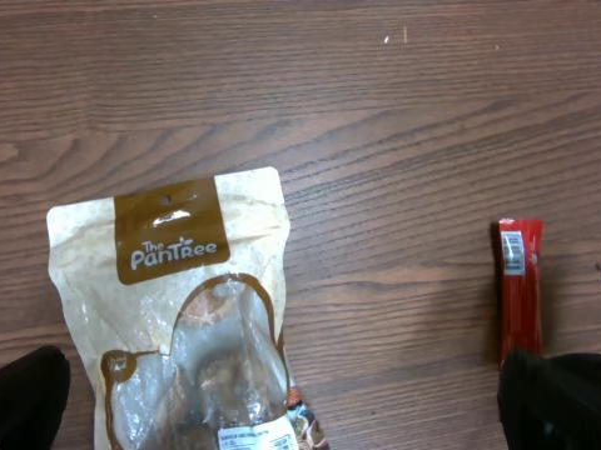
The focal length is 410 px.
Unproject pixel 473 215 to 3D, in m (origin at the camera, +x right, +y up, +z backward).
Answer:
(0.135, 0.007, -0.326)

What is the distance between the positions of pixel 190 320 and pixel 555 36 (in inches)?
14.77

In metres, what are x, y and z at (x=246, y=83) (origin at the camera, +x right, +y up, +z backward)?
(-0.040, 0.104, -0.297)

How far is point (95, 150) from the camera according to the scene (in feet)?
0.888

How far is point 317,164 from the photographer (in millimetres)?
303

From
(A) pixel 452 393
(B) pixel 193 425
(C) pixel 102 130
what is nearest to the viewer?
(B) pixel 193 425

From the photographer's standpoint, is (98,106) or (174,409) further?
(98,106)

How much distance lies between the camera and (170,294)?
9.73 inches

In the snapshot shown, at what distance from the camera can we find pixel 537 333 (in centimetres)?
32.5

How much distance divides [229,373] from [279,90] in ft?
0.662

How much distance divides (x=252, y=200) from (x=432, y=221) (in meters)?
0.140

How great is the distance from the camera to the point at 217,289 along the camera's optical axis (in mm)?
254

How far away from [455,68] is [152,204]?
259 mm

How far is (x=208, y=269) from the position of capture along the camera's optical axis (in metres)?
0.252

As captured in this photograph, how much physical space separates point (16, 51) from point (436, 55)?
0.309 meters

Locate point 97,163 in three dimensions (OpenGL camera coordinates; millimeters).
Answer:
(-139, 42, -270)

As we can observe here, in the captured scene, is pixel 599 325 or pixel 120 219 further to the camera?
pixel 599 325

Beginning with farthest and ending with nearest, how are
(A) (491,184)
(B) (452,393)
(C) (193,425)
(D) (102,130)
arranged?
(A) (491,184) > (B) (452,393) > (D) (102,130) > (C) (193,425)

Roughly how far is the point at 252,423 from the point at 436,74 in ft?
0.954

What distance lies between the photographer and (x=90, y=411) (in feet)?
0.843

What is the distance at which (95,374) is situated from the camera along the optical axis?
258 millimetres

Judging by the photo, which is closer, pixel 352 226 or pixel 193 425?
pixel 193 425

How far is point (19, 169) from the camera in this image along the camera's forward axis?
0.851ft
